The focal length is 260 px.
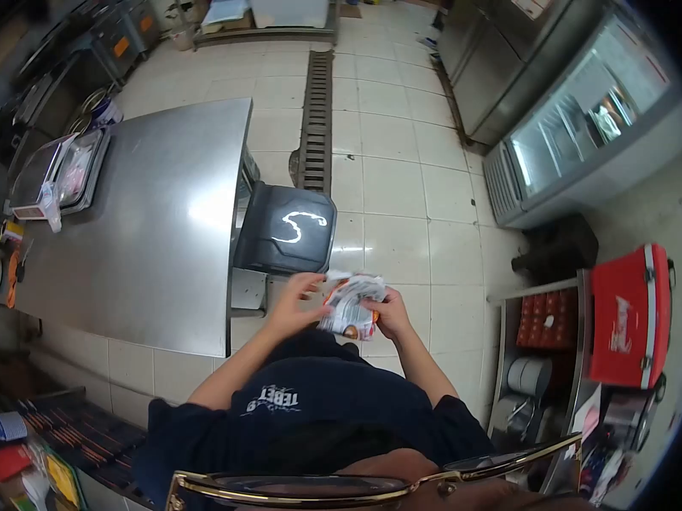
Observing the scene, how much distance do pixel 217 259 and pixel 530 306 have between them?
149.0 cm

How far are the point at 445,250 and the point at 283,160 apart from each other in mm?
1100

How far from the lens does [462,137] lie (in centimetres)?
166.0

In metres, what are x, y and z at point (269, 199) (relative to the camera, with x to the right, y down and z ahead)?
(-0.252, -0.202, 0.900)

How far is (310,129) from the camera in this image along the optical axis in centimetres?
154.2

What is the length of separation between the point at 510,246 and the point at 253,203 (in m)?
1.617

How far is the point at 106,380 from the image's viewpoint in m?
1.029

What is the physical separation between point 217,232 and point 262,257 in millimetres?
332

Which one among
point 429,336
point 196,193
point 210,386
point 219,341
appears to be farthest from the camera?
point 429,336

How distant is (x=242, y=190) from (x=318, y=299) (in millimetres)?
657

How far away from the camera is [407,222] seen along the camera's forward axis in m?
1.509

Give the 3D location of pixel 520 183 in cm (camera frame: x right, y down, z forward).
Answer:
(110.4, -43.2, 128.3)

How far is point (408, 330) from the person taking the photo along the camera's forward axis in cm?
46.4

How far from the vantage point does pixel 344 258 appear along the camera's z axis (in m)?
1.410

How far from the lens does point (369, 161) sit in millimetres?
1528

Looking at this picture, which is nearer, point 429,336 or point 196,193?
point 196,193

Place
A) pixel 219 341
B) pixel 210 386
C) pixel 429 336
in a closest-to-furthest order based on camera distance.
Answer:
pixel 210 386 → pixel 219 341 → pixel 429 336

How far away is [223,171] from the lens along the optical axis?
0.562m

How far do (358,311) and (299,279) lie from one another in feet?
0.395

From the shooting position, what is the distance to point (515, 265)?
1.402 m

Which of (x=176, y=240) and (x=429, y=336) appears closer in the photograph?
(x=176, y=240)

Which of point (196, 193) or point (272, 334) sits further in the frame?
point (196, 193)

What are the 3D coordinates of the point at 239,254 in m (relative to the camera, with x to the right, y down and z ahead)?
(-0.351, -0.005, 0.872)
